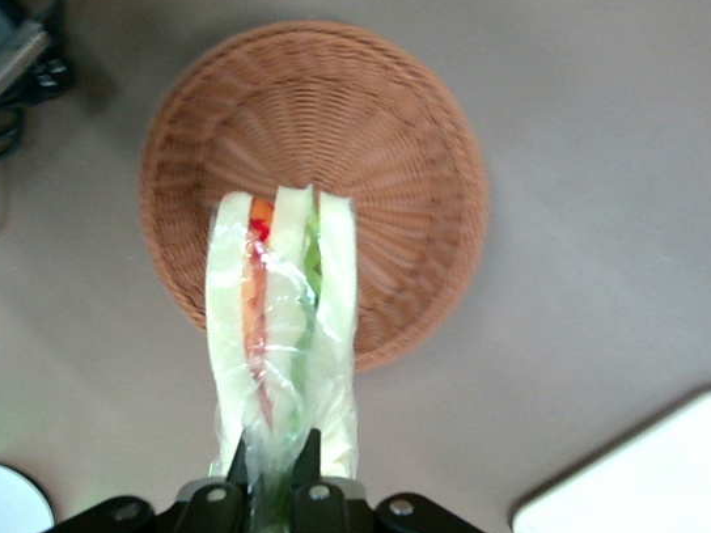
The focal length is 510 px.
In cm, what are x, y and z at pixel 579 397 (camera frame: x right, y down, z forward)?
(21.7, 12.7, 49.1)

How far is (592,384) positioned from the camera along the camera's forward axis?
0.49 metres

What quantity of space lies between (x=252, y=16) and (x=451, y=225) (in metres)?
0.25

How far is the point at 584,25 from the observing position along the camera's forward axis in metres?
0.41

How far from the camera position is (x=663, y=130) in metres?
0.42

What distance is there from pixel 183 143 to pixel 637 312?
0.43 m

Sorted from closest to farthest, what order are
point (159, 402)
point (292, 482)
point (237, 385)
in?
point (292, 482), point (237, 385), point (159, 402)

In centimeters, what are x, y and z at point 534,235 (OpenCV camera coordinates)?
(16.0, -2.8, 45.7)

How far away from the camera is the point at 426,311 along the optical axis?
1.422 feet

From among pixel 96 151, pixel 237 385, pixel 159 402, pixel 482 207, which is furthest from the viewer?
pixel 159 402

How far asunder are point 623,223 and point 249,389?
1.310 feet

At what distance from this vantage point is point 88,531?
0.10 meters

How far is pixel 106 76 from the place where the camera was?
0.46 meters

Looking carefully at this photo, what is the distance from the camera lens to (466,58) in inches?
16.80

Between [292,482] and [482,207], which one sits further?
[482,207]

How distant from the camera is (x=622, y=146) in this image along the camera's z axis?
0.43 metres

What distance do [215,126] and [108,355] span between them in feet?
0.92

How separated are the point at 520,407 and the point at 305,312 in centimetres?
39.8

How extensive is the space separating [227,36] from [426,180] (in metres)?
0.21

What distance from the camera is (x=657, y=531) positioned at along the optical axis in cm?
51.6

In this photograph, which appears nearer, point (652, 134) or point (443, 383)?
point (652, 134)

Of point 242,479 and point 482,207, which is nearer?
point 242,479

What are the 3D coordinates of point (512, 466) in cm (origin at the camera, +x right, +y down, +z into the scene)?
(16.2, 20.7, 51.9)
